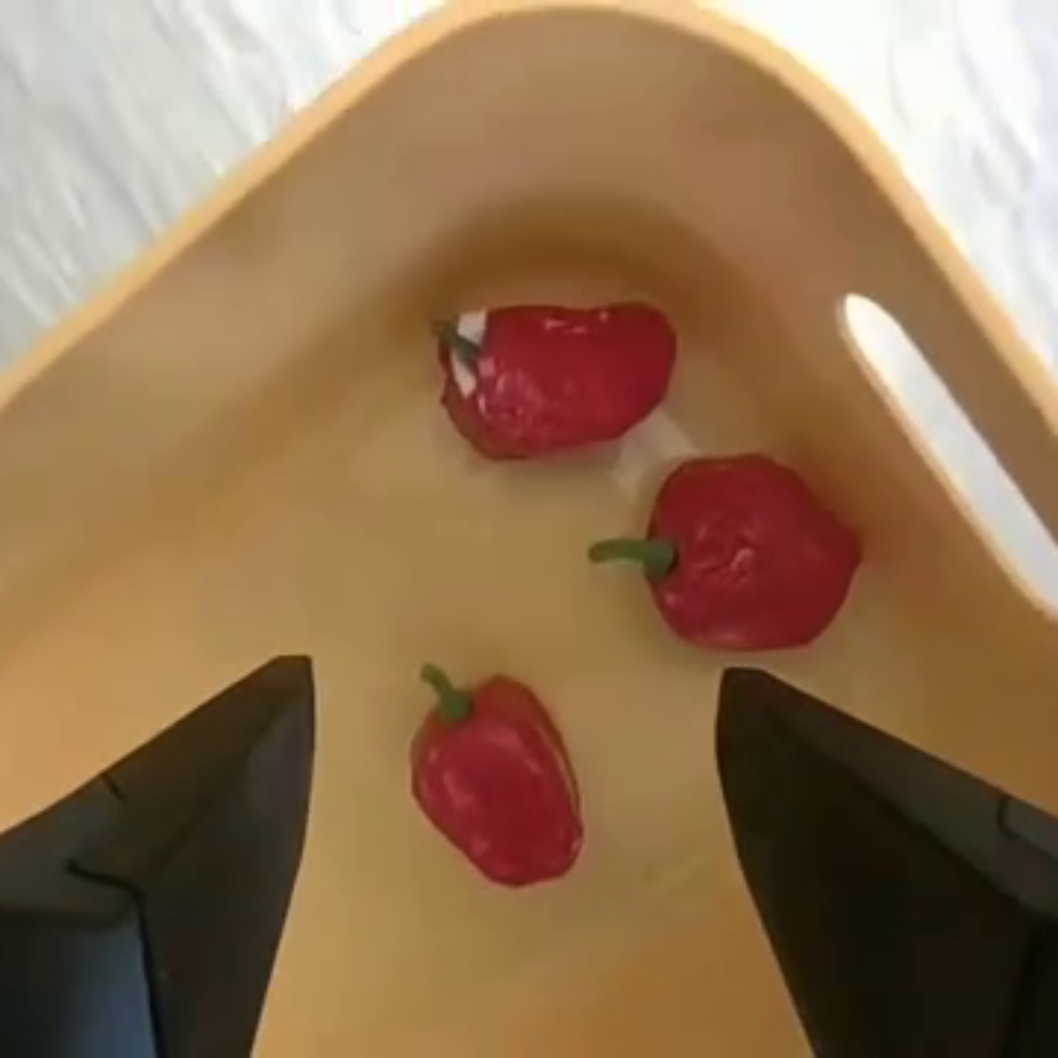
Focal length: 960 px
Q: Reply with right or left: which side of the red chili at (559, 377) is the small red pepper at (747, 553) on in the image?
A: right
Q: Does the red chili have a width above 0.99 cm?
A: yes
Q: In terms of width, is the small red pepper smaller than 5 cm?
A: yes
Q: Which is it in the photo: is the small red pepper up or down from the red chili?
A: down
